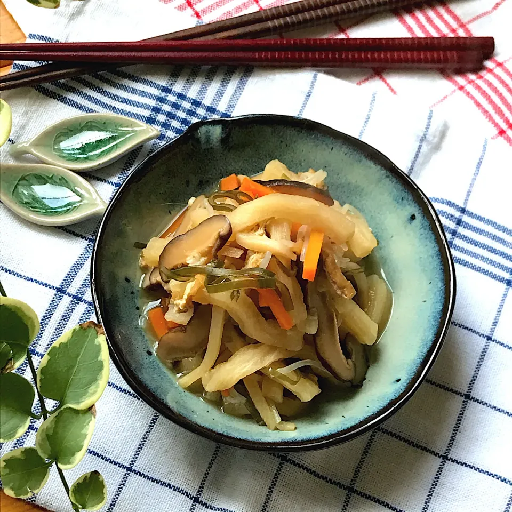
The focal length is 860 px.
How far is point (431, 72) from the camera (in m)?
0.398
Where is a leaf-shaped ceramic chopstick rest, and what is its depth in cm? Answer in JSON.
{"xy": [87, 141], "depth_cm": 36.7}
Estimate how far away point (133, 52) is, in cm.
37.1
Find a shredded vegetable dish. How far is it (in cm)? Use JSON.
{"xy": [265, 294], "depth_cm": 30.7}
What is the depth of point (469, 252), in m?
0.366
